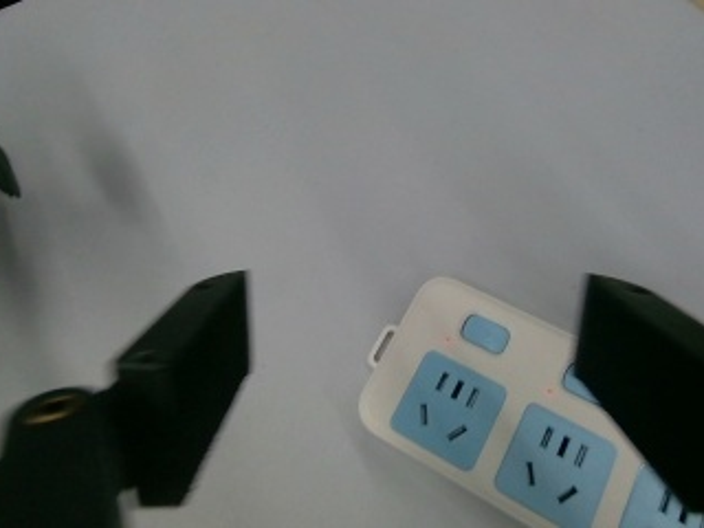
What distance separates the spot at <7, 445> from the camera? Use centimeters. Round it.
5 centimeters
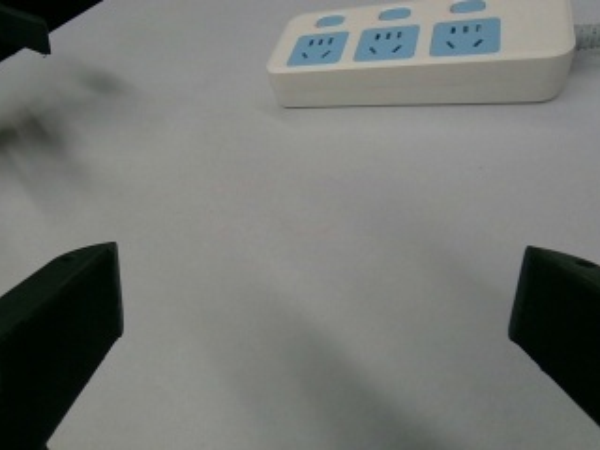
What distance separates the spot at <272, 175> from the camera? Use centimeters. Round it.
24 centimeters
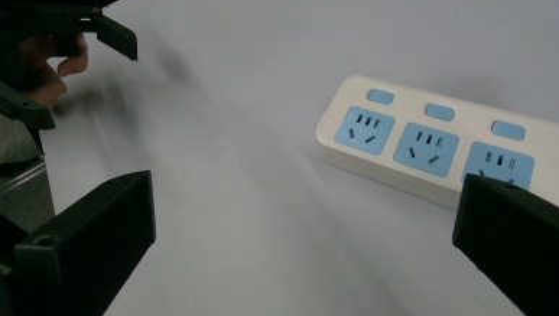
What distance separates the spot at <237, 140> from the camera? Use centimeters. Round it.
28 centimeters
